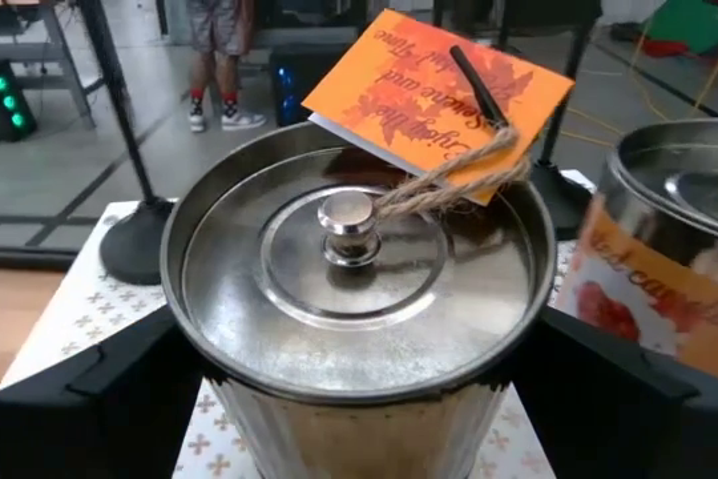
The separation between the fingertips and the metal can at [653, 286] measures 7.7 centimetres.
Relative to where the jaws point in the wrist view, the orange tag at [392, 100] is 5.0 centimetres up.
Taken left-right from the claw, the orange tag at [392, 100] is located 0.7 centimetres to the right.
Along where the gripper points, the separation between its tips and the orange tag at [392, 100] is 1.2 centimetres.
